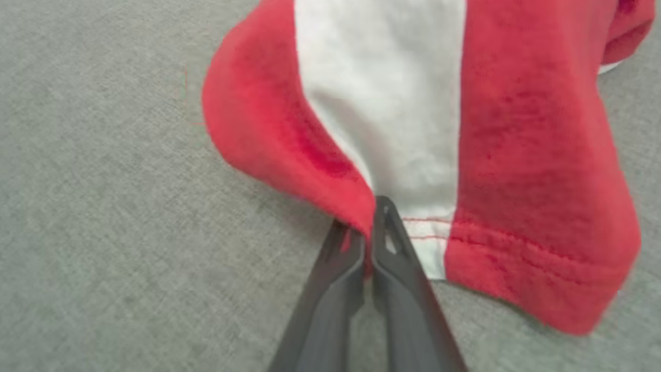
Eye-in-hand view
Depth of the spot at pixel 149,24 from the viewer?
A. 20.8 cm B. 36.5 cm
A
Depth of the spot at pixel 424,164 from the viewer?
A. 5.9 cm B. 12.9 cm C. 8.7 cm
C
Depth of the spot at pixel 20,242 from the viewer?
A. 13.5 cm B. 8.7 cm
A
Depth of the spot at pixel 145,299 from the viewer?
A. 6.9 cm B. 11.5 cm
B
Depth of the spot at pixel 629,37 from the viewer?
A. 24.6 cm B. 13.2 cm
B
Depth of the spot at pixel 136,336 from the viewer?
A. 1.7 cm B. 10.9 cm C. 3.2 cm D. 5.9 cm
B
